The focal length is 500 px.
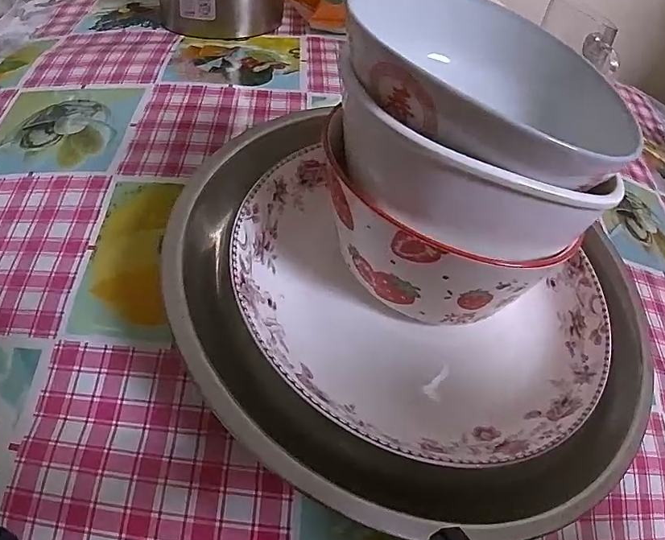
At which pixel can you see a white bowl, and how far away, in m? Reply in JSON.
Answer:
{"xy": [448, 186], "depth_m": 0.146}

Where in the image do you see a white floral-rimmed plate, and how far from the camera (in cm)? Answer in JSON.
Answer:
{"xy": [431, 371], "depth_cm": 20.6}

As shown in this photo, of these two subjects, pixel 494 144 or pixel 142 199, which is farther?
pixel 142 199

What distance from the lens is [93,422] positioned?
0.632ft

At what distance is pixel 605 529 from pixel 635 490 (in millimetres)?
38

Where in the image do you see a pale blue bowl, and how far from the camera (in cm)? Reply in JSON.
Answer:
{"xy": [488, 73], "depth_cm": 19.9}

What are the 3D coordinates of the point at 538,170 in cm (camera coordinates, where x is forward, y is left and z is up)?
(13.6, -6.1, 3.2)

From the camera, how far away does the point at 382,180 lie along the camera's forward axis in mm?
161

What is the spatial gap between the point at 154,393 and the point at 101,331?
0.045 meters

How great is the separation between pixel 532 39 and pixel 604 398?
156 mm

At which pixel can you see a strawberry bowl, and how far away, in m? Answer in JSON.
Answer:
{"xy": [431, 274], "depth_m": 0.177}

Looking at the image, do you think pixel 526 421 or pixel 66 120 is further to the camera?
pixel 66 120

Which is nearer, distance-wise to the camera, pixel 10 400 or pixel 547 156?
pixel 547 156

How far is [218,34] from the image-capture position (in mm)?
444

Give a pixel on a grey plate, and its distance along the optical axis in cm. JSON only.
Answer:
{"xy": [528, 484], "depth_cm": 15.6}

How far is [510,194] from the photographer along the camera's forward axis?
14.1 centimetres

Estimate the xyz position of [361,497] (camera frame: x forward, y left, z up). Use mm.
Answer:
(143, -11, -70)

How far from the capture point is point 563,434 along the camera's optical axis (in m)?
0.172

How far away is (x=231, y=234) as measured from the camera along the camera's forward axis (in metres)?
0.204

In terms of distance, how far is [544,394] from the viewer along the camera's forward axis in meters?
0.202

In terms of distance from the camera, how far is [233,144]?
0.793 feet

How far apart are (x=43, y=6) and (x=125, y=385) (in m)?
0.563
